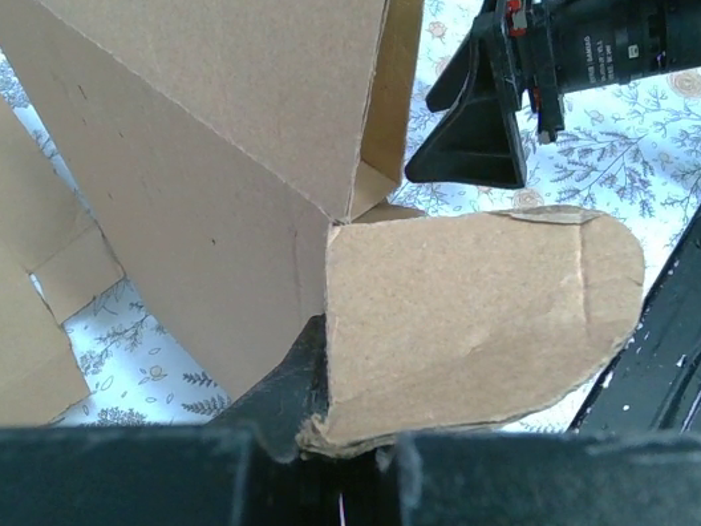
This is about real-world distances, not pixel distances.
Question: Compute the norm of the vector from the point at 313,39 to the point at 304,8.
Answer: 5 millimetres

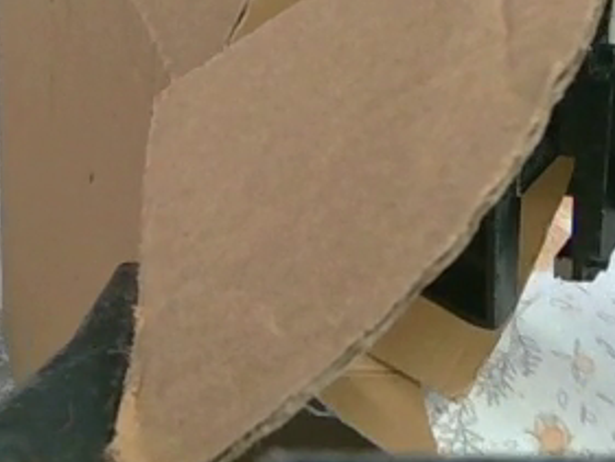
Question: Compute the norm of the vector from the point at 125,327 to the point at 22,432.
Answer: 28 millimetres

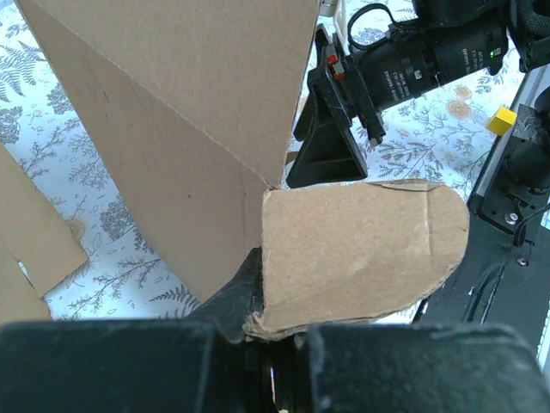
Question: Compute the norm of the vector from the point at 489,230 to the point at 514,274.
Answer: 57 millimetres

